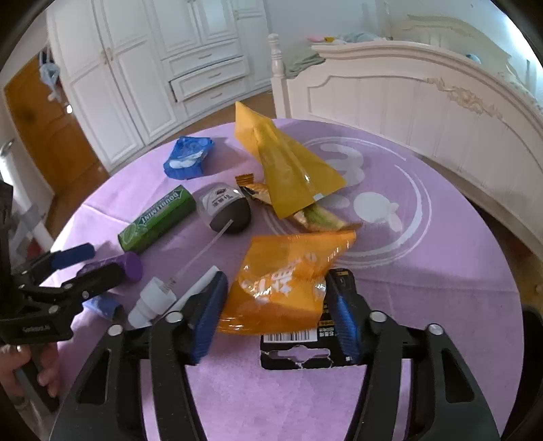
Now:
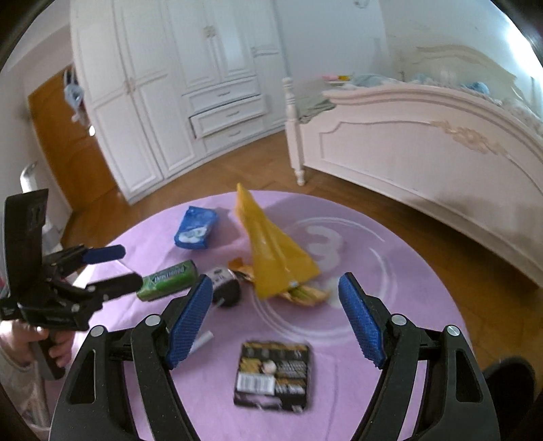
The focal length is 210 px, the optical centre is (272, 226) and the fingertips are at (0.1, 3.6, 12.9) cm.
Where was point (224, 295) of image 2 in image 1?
[232, 217]
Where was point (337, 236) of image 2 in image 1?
[356, 153]
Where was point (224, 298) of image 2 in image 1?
[233, 219]
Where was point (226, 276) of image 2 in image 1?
[232, 195]
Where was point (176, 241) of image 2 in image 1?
[166, 168]
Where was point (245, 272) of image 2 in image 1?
[255, 190]
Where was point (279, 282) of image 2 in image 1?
[300, 196]
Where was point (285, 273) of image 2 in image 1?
[307, 186]
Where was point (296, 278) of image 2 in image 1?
[320, 191]
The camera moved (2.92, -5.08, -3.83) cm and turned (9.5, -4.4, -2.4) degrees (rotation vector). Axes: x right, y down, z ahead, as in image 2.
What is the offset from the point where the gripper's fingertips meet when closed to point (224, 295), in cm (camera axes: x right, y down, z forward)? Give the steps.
Same point in image 1: (232, 217)
Lens distortion: too large to triangulate
Depth by eye ≈ 20.0 cm
Right of the camera ≈ -4.9 cm
Down from the camera ≈ 7.0 cm
From the fingertips = (right, down, depth) − fingertips = (-4.9, 7.0, 20.0) − (0.1, 3.6, 12.9) = (-5.0, 3.4, 7.1) cm
Would the fingertips close on that exact spot? no
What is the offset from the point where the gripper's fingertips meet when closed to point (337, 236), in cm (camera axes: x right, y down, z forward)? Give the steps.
Same point in image 1: (356, 153)
Lens distortion: too large to triangulate
Depth by eye ≈ 23.8 cm
Right of the camera ≈ 7.6 cm
Down from the camera ≈ 1.3 cm
From the fingertips = (right, down, depth) − fingertips = (7.6, 1.3, 23.8) − (0.1, 3.6, 12.9) = (7.5, -2.3, 10.9) cm
Would the fingertips close on that exact spot? no
